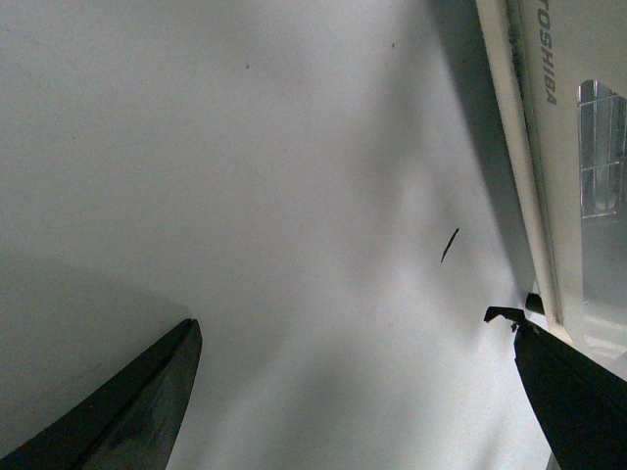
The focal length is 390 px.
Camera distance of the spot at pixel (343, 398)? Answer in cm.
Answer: 15.2
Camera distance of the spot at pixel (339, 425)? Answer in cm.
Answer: 15.4
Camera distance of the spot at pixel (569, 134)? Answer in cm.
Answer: 14.4
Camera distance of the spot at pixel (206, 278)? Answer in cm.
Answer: 9.7
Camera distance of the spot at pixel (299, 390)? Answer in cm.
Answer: 13.1
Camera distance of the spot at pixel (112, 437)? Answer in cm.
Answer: 6.5
